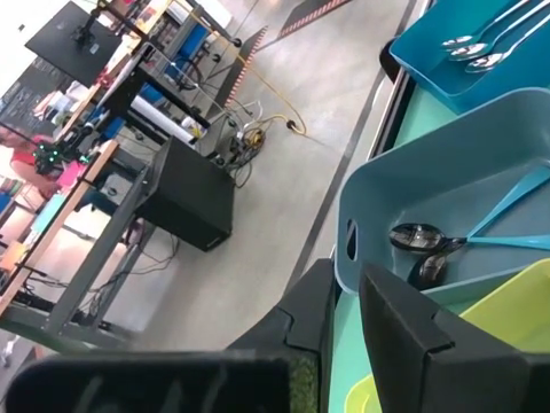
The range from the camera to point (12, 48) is 419.5 cm.
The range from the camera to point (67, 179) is 268.8 cm.
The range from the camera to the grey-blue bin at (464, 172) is 34.9 cm.
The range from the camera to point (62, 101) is 443.9 cm.
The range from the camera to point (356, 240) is 36.0 cm.
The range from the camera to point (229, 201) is 274.7 cm.
